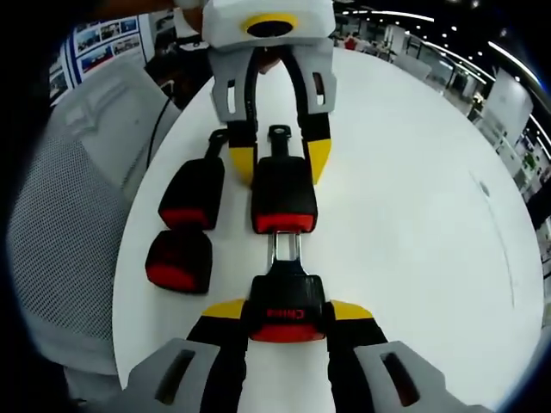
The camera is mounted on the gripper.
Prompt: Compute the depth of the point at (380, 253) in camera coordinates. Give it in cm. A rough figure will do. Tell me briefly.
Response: That's 15 centimeters.

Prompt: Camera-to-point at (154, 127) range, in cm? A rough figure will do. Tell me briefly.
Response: Roughly 24 centimeters from the viewpoint.

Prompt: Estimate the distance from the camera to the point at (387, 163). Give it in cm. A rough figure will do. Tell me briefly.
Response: 21 centimeters, roughly.

